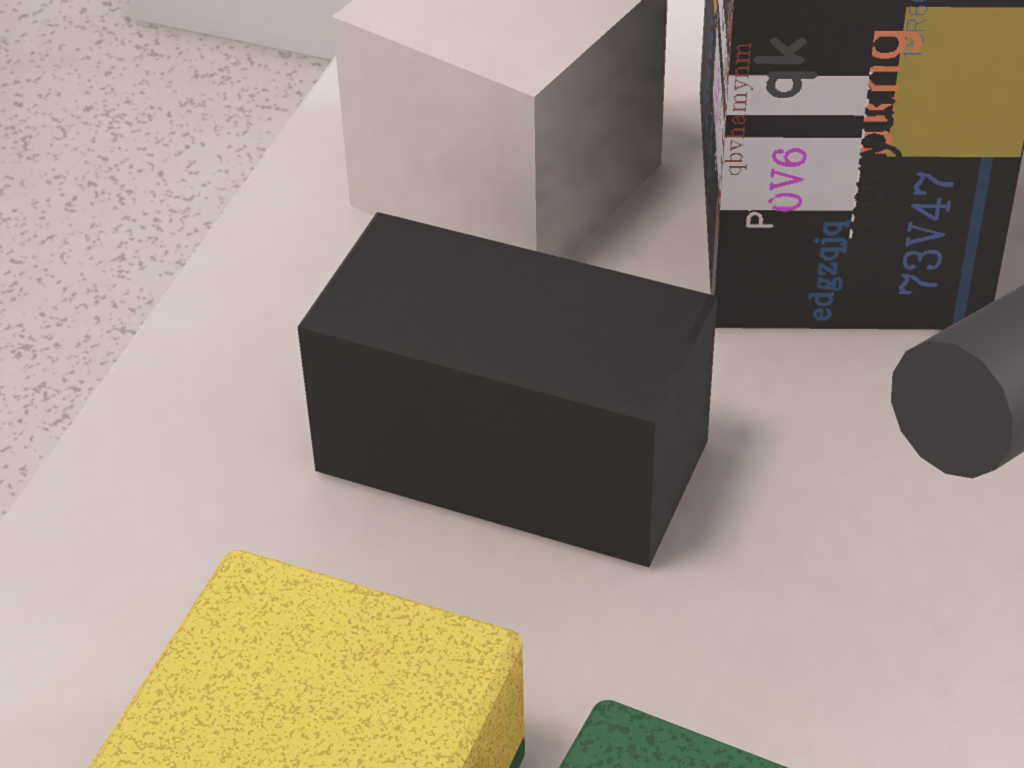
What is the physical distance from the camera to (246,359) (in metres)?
0.517

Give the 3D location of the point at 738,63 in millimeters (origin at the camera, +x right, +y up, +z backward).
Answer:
(50, 71, -464)

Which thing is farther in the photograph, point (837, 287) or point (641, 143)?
point (641, 143)

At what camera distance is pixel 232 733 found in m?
0.388

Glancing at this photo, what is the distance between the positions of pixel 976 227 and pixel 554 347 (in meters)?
0.116

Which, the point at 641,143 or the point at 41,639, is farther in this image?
the point at 641,143

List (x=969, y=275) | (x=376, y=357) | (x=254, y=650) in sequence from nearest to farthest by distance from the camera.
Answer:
(x=254, y=650)
(x=376, y=357)
(x=969, y=275)

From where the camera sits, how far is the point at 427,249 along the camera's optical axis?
47.0cm

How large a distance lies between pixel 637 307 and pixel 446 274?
0.143ft

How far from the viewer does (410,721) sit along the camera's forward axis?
0.389 metres

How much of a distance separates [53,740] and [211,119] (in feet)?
5.689

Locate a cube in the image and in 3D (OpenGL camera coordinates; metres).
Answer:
(501,112), at (-0.003, 0.065, -0.501)

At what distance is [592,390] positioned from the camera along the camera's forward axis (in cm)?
43.7

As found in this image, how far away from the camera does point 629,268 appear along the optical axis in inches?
21.19

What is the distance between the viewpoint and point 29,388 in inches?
72.74

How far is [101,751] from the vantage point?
0.387m

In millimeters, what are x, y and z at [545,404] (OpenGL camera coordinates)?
(7, -4, -441)

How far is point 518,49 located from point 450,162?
3.6cm
